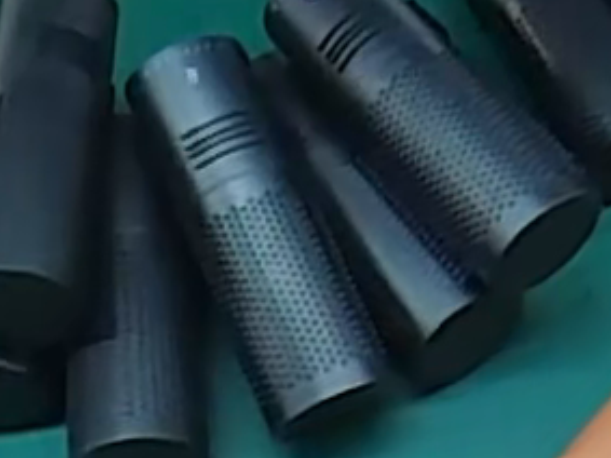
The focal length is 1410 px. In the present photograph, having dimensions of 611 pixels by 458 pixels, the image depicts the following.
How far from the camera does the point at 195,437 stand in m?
0.542

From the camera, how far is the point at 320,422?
1.876 feet

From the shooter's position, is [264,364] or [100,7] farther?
[100,7]

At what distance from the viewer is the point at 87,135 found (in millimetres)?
578

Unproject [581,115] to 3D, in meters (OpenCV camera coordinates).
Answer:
(0.120, -0.049, 0.607)

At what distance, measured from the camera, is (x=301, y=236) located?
0.549 m

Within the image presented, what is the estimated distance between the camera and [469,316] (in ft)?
1.815

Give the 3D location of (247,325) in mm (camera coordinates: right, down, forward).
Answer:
(-23, 38, 553)

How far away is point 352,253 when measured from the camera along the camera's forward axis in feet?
1.922

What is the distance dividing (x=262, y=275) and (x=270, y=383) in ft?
0.139

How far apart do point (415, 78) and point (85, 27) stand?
141 millimetres

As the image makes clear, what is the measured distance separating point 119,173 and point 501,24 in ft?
0.627

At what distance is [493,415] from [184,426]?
0.137 metres

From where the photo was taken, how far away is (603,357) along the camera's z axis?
60.2 cm

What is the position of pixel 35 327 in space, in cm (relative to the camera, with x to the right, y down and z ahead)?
(-10.4, 3.8, 54.7)

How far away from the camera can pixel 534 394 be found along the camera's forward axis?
1.957 ft

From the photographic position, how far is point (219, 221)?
55.9cm

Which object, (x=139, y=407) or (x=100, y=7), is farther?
(x=100, y=7)

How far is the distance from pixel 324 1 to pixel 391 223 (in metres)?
0.096
